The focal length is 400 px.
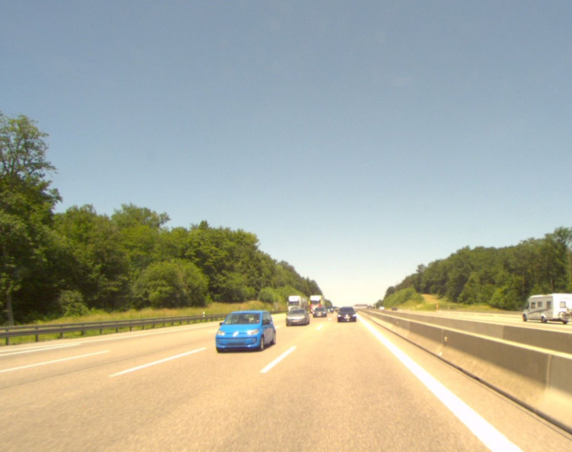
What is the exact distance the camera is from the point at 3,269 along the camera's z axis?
48.9 metres

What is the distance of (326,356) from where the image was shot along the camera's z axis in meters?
12.5

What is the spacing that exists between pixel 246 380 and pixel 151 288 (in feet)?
235

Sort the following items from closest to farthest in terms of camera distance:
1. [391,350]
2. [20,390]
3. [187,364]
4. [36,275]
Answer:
[20,390] < [187,364] < [391,350] < [36,275]

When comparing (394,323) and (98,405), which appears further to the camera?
(394,323)

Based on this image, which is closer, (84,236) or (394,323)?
(394,323)

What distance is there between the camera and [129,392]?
27.6ft

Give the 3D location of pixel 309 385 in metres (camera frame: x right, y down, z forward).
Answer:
(0.51, 3.34, 8.09)

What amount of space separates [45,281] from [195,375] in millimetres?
53986

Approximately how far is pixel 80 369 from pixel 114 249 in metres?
56.7

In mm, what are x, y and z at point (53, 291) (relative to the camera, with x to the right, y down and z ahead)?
(-28808, 8800, 55410)

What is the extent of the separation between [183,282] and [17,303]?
30.5 meters

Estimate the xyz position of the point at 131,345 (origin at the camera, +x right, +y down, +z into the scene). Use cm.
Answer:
(-723, 581, 1984)

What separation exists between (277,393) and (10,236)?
50595 millimetres

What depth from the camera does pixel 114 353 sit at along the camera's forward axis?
16.6m

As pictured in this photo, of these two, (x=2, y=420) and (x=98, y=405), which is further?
(x=98, y=405)

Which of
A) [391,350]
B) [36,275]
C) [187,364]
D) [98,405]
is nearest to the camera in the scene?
[98,405]

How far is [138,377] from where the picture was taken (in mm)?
10238

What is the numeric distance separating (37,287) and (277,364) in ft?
171

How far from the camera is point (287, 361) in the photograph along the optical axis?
11.9m

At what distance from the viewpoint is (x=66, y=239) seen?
196 ft

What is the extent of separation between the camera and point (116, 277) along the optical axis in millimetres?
63273

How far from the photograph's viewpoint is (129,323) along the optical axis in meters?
33.2
